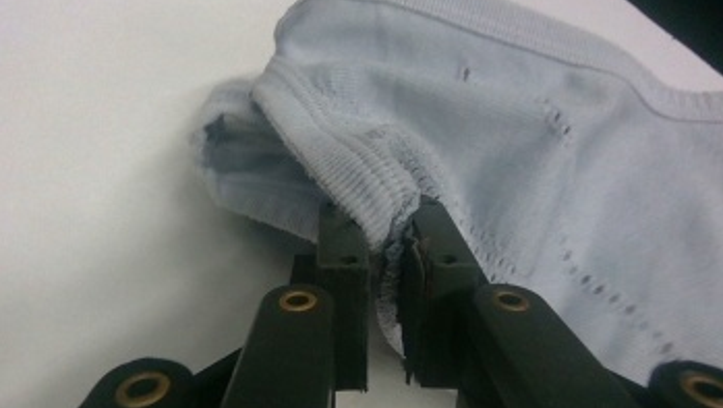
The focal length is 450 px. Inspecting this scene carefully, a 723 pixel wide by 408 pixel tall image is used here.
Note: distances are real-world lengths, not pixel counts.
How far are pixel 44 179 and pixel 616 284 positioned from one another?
0.210 meters

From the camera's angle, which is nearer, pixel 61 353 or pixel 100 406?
pixel 100 406

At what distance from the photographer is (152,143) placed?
0.548ft

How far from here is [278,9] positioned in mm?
234

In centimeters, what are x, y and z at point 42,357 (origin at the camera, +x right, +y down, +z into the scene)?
(-8.9, 4.3, 11.9)

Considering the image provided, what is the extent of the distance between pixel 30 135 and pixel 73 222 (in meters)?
0.040

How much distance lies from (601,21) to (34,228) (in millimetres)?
375

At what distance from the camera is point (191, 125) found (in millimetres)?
177

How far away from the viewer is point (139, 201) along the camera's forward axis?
153mm

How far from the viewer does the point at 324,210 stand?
4.05 inches

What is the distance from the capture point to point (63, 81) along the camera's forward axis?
6.65 inches

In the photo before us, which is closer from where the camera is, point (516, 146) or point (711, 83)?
point (516, 146)

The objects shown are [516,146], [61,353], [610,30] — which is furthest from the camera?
[610,30]

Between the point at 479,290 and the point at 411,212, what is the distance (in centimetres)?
2.9

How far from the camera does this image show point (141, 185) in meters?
0.156

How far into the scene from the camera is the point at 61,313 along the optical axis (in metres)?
0.126

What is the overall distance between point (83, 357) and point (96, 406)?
8.6 cm

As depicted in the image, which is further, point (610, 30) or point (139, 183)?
point (610, 30)

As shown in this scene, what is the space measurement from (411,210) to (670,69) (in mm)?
327

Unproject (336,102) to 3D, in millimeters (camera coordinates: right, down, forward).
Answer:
(-8, -30, 135)

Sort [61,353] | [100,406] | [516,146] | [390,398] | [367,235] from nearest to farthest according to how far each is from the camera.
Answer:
[100,406], [367,235], [61,353], [390,398], [516,146]

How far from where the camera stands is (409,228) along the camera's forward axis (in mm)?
98

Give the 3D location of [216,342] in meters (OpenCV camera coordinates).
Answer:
(-0.045, 0.043, 0.136)
